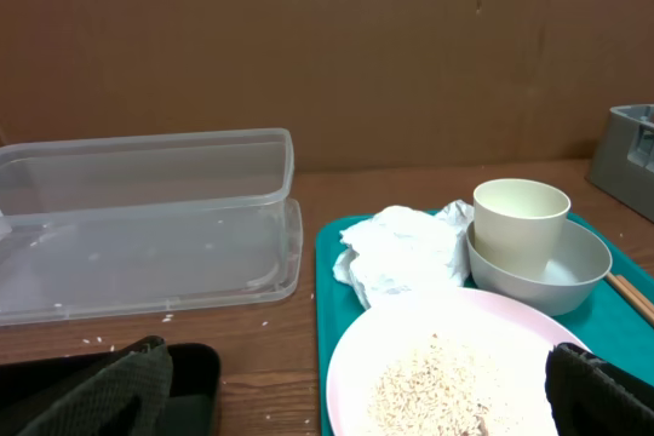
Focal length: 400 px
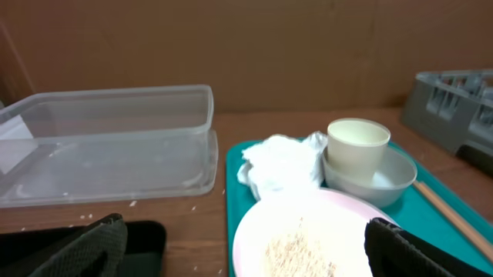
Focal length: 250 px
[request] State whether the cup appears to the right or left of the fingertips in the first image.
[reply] Right.
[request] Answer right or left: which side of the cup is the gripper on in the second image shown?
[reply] Left.
